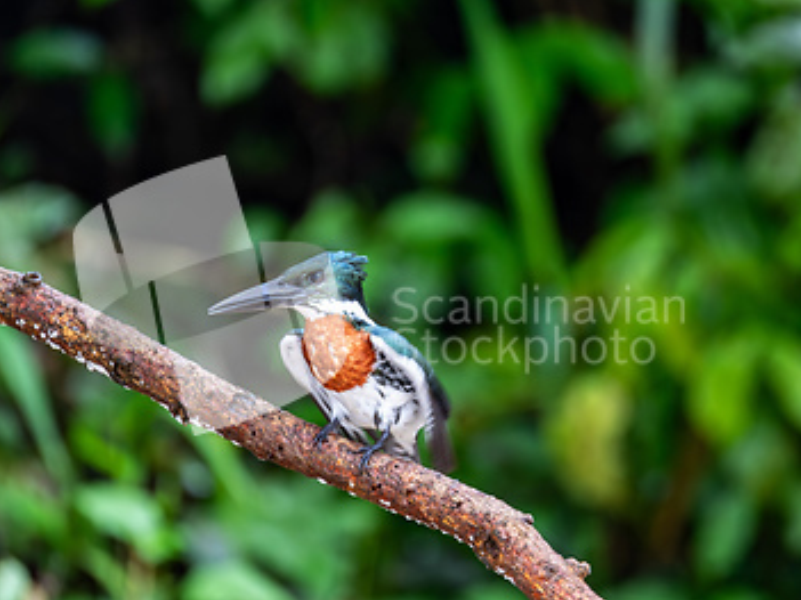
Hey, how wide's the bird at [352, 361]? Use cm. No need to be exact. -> 6 centimeters.
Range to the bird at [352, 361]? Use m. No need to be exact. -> 1.00 meters.
